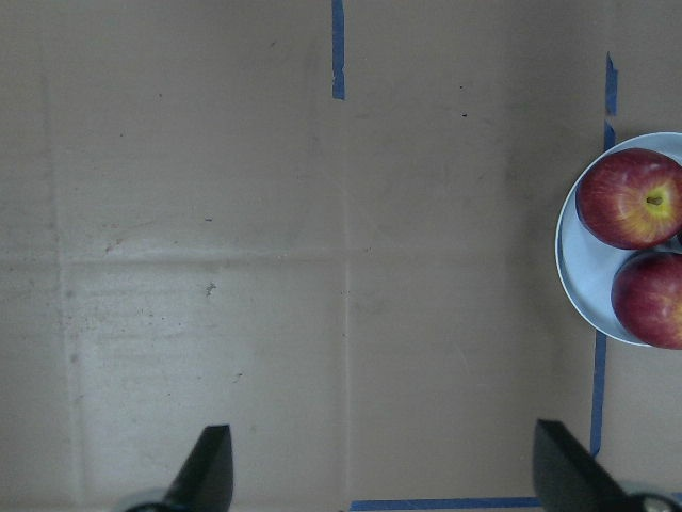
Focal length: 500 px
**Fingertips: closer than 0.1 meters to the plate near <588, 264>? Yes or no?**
No.

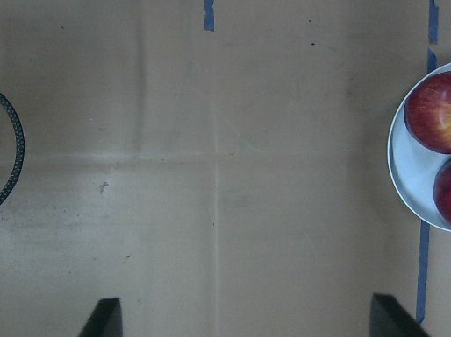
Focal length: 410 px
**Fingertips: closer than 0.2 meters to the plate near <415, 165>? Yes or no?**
No.

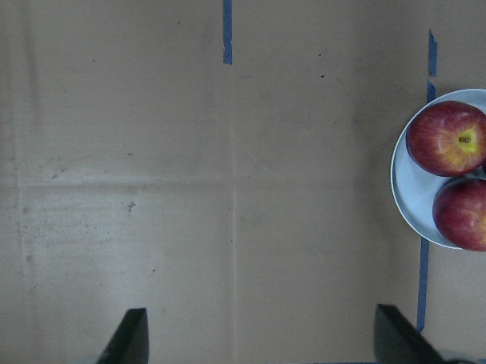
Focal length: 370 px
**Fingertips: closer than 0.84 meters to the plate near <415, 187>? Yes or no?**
Yes.

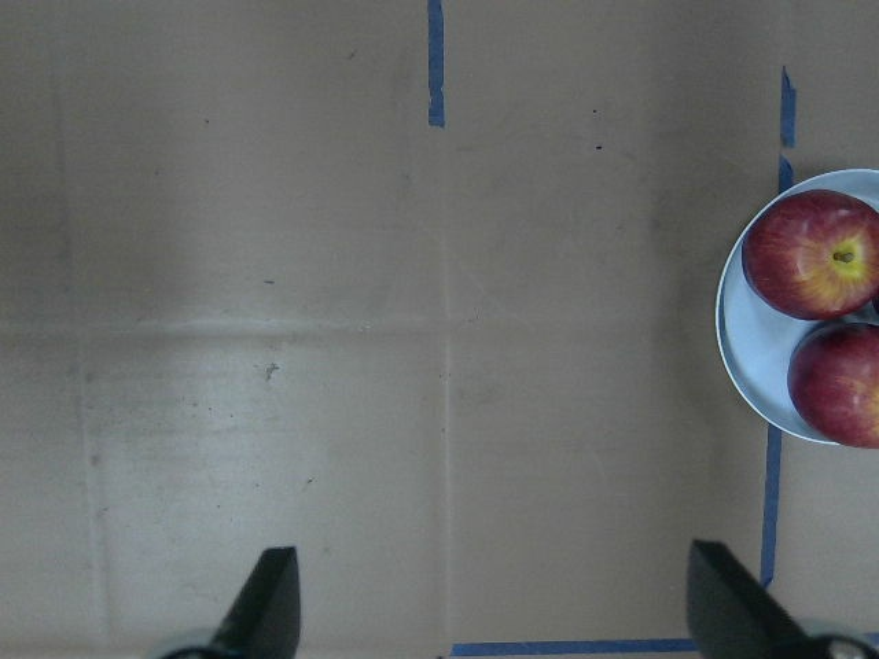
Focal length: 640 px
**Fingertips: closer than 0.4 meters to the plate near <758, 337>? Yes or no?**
Yes.

